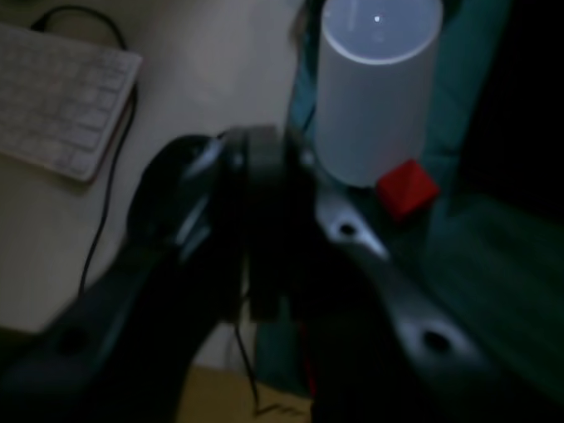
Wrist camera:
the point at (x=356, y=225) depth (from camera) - 8.5 cm.
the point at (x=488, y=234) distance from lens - 30.5 cm.
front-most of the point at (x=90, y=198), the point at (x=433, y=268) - The point at (x=433, y=268).
